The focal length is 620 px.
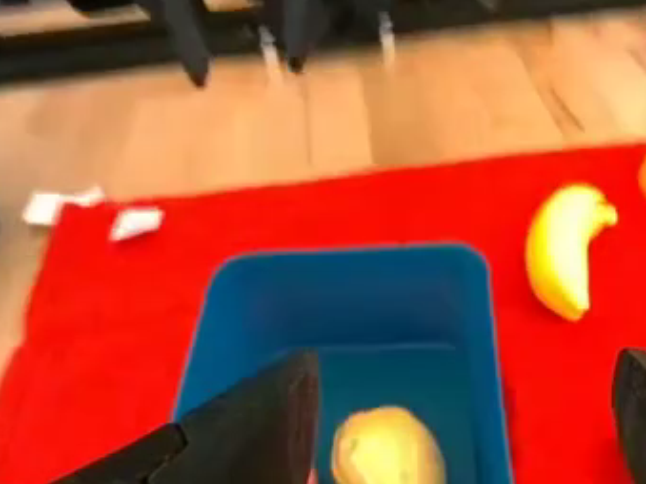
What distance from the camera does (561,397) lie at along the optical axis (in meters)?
0.28

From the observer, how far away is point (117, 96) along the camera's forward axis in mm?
576

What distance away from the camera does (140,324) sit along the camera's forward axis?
1.206 feet

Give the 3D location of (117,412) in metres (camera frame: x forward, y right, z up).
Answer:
(0.326, -0.102, -0.087)

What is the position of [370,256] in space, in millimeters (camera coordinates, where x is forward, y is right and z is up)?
(292, 23, -7)

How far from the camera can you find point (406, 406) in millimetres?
296

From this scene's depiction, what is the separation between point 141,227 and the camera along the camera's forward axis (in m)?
0.42

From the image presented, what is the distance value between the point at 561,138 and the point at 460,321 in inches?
8.13

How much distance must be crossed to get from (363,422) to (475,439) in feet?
0.19

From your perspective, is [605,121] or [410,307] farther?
[605,121]

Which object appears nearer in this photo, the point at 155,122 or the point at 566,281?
the point at 566,281

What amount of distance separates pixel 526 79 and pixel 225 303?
13.53 inches

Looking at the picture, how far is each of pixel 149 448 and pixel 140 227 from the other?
0.37 m

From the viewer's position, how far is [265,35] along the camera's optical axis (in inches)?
23.10

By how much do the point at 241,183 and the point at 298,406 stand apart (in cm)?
37.3

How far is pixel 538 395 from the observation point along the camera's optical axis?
0.941ft

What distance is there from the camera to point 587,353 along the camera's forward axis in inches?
11.77

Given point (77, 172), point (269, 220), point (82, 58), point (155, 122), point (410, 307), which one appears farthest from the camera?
point (82, 58)

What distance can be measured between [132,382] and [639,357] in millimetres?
294

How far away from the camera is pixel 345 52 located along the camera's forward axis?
1.912 feet

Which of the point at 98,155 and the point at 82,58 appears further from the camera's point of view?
the point at 82,58

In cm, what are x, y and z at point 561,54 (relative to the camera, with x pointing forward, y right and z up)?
(52.7, 21.0, 16.6)

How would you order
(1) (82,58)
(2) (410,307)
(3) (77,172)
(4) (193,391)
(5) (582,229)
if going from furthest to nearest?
(1) (82,58) → (3) (77,172) → (5) (582,229) → (2) (410,307) → (4) (193,391)
